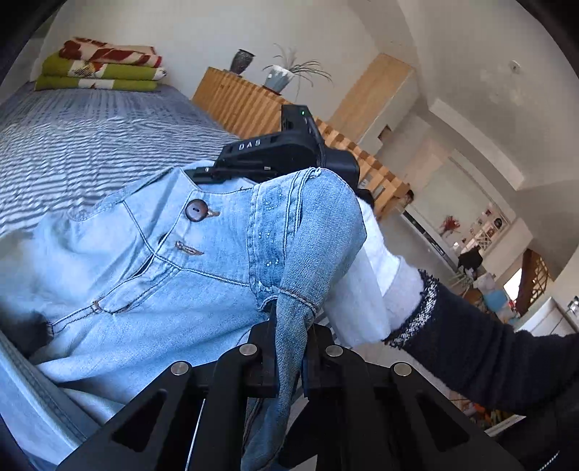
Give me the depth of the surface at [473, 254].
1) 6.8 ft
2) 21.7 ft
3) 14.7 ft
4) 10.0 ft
4
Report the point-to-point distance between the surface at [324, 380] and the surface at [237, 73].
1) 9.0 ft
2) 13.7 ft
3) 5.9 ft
3
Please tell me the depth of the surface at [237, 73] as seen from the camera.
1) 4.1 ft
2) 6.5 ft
1
